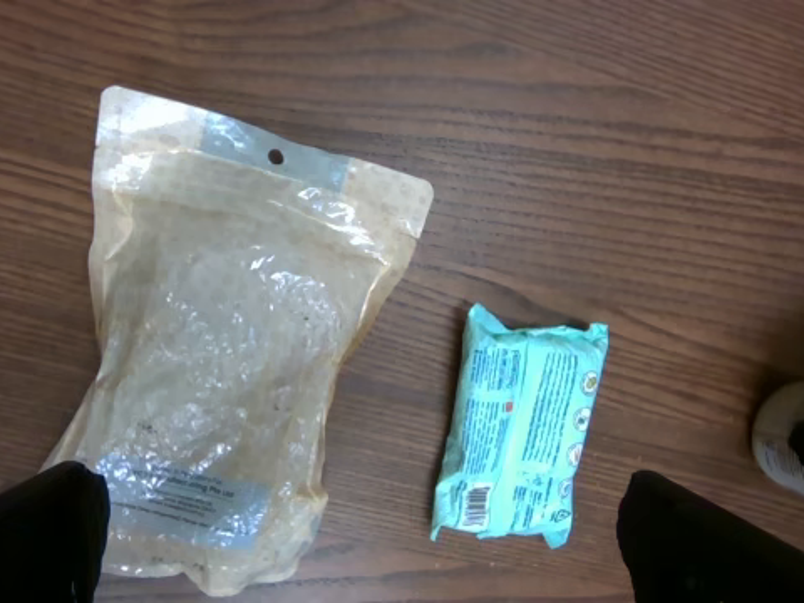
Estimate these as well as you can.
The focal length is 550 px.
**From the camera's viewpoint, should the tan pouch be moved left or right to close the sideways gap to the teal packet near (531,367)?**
right

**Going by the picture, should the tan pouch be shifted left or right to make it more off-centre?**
left

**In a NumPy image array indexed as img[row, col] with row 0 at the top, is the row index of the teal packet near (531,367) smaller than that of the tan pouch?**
no

